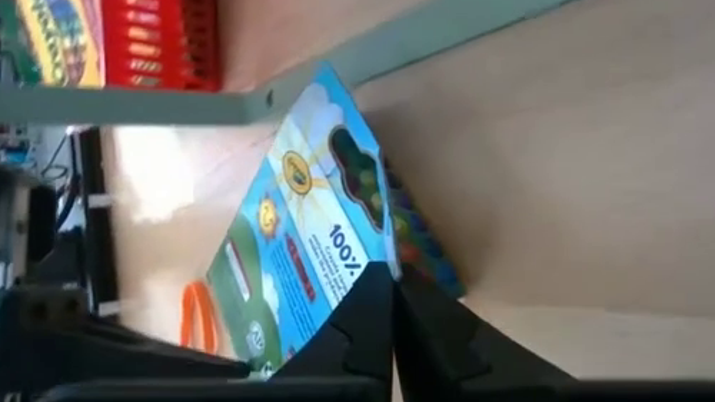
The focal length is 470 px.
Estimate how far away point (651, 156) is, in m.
0.090
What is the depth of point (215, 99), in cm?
21.8
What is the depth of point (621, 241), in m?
0.096
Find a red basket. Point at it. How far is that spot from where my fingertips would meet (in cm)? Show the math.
Where the fingertips would meet: at (396, 283), depth ≈ 10.9 cm
Red basket: at (160, 40), depth ≈ 23.2 cm
Ahead = object depth - fingertip depth = 23.2 - 10.9 = 12.3 cm
Right of the fingertips ≈ -10.6 cm
Down from the fingertips ≈ -10.1 cm
Distance = sqrt(ahead^2 + right^2 + down^2) = sqrt(12.3^2 + (-10.6)^2 + (-10.1)^2) = 19.1 cm
